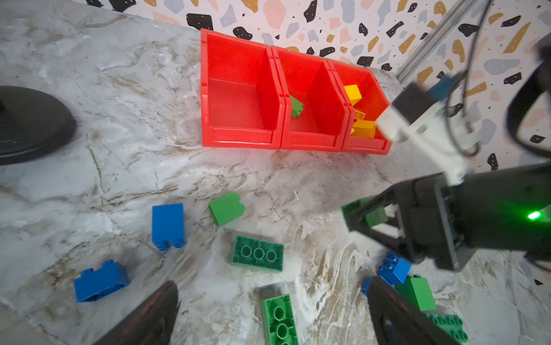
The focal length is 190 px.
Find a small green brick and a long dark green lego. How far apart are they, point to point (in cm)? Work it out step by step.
Small green brick: pixel (226, 207), depth ~ 26.0 cm
Long dark green lego: pixel (255, 253), depth ~ 24.5 cm
Offset across the image ~ 6.6 cm
Depth offset = 26.0 - 24.5 = 1.5 cm
Distance = sqrt(offset across the image**2 + depth offset**2) = sqrt(6.6**2 + 1.5**2) = 6.8 cm
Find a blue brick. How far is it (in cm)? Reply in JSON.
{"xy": [167, 229], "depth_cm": 21.1}
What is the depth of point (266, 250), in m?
0.253
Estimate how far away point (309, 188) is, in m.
0.334
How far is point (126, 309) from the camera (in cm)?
19.7
